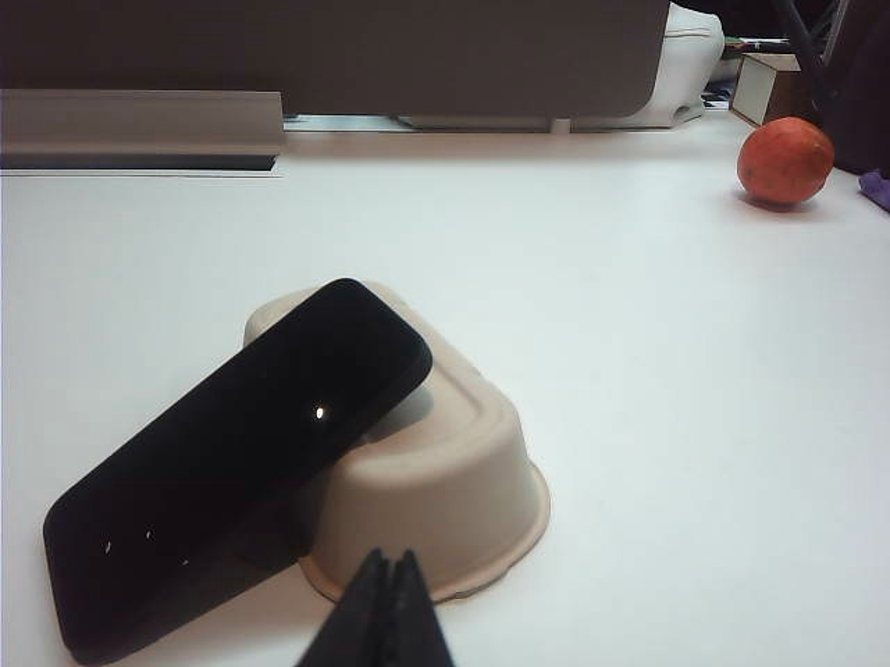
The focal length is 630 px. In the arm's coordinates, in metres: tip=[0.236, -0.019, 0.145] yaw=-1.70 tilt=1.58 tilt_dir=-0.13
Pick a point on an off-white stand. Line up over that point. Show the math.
Off-white stand: pixel (447, 487)
Where the gripper would land: below the picture
Gap right in the picture ≈ 0.009 m
Gap up in the picture ≈ 0.113 m
Picture right, in the arm's axes = (cos(yaw), sin(yaw)) = (cos(-1.70), sin(-1.70)) = (-0.129, -0.992)
Picture up, in the arm's axes = (-sin(yaw), cos(yaw)) = (0.992, -0.129)
Move = gap right * picture right + gap up * picture up = 0.009 * (-0.129, -0.992) + 0.113 * (0.992, -0.129) = (0.111, -0.024) m
Target = tip + move = (0.236, -0.019) + (0.111, -0.024) = (0.347, -0.043) m
Distance to move = sqrt(0.111^2 + (-0.024)^2) = 0.114 m
Already lined up (within 0.02 m)? 0.114 >= 0.02, so no
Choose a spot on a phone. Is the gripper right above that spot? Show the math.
Phone: pixel (235, 457)
Where the gripper would land: below the picture
Gap right in the picture ≈ -0.073 m
Gap up in the picture ≈ 0.119 m
Picture right, in the arm's axes = (cos(yaw), sin(yaw)) = (cos(-1.70), sin(-1.70)) = (-0.129, -0.992)
Picture up, in the arm's axes = (-sin(yaw), cos(yaw)) = (0.992, -0.129)
Move = gap right * picture right + gap up * picture up = -0.073 * (-0.129, -0.992) + 0.119 * (0.992, -0.129) = (0.127, 0.057) m
Target = tip + move = (0.236, -0.019) + (0.127, 0.057) = (0.363, 0.038) m
Distance to move = sqrt(0.127^2 + 0.057^2) = 0.139 m
Lined up (within 0.02 m)? 0.139 >= 0.02, so no
